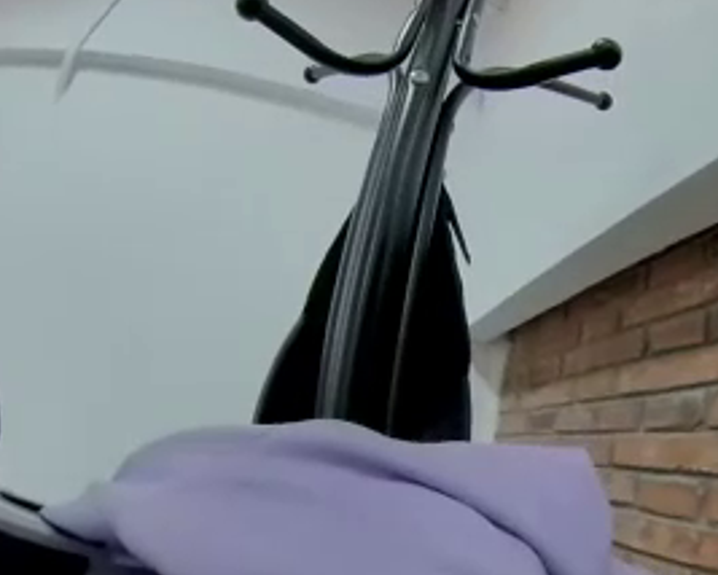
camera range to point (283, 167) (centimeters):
135.2
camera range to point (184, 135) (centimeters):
137.6
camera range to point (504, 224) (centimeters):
85.9
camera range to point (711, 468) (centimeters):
31.3
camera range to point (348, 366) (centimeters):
21.5
